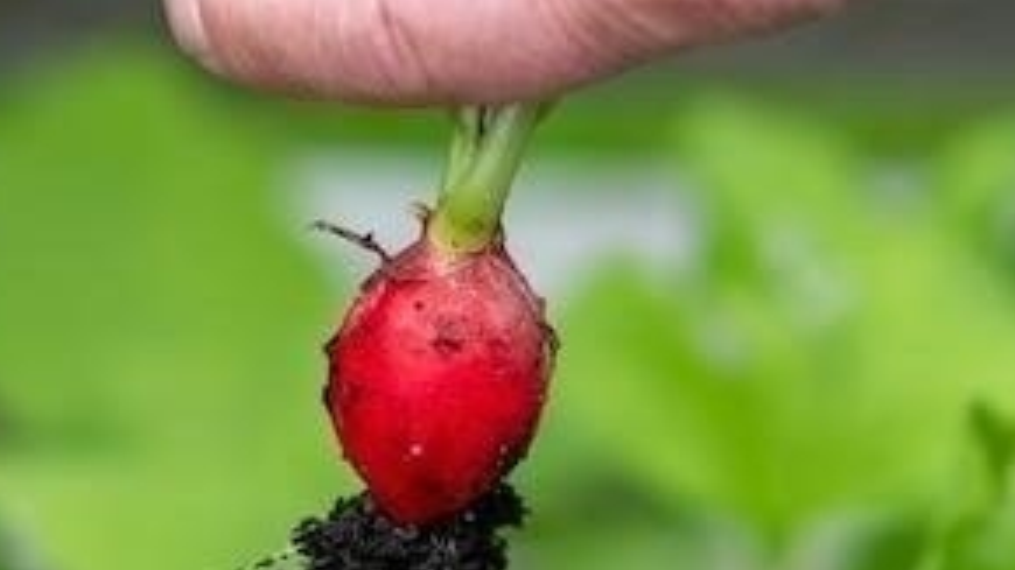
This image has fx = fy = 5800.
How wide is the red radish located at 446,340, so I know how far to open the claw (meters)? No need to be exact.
0.02 meters
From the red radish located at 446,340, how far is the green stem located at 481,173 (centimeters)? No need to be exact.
2 centimeters
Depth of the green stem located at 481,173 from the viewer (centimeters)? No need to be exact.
59 centimeters
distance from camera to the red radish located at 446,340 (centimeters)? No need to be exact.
60 centimeters
